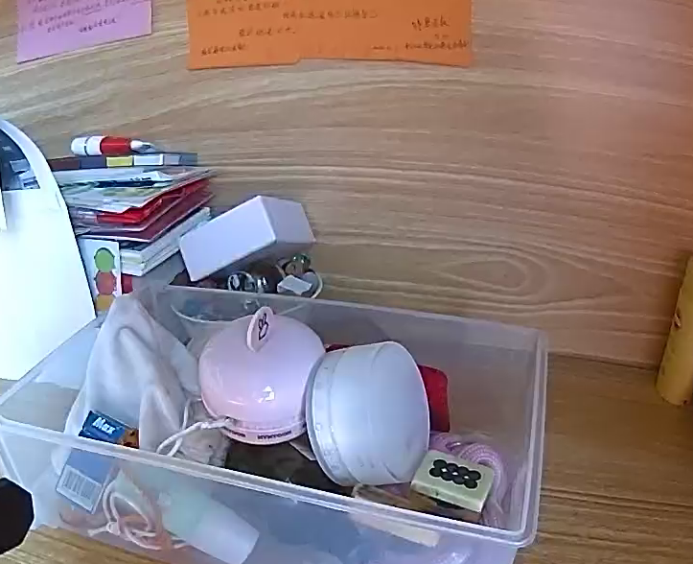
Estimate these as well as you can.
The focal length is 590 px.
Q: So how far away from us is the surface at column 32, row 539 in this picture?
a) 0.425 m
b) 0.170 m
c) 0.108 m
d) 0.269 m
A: d
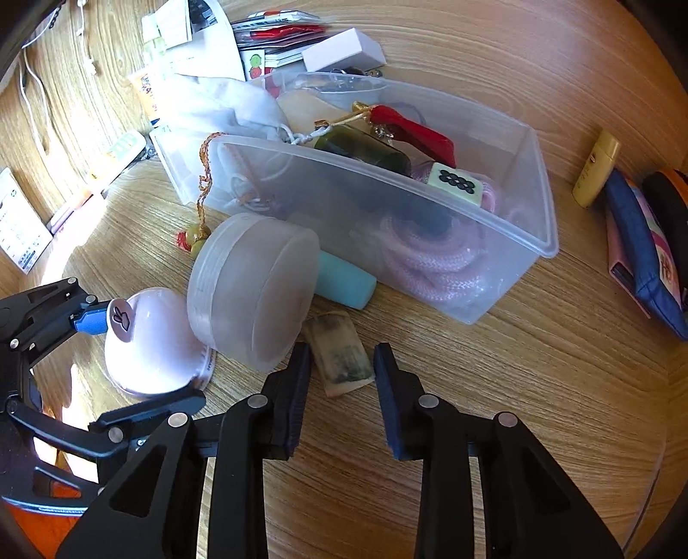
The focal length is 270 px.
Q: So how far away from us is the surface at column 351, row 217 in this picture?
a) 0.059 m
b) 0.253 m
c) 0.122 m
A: c
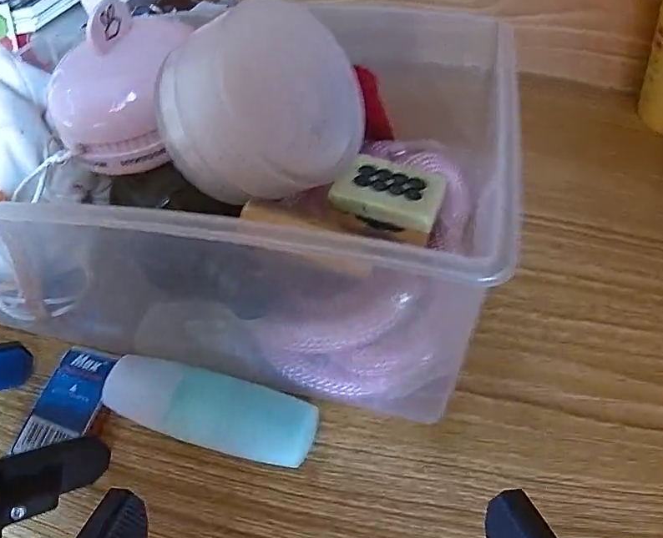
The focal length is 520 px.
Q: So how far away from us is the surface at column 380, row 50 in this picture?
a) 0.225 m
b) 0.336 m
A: a
